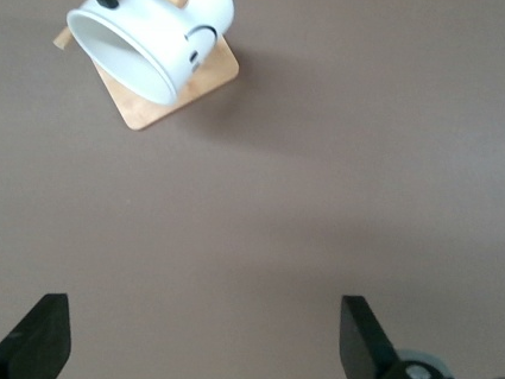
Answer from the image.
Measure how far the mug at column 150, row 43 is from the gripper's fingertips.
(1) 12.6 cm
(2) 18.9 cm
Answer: 2
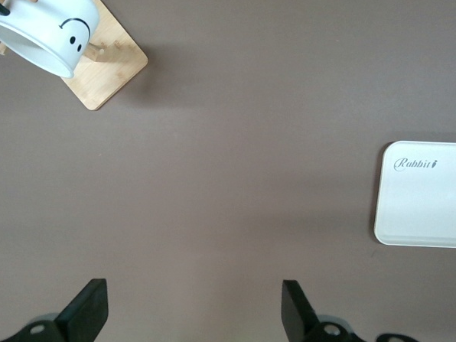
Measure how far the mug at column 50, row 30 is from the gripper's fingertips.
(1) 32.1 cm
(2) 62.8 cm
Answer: 1
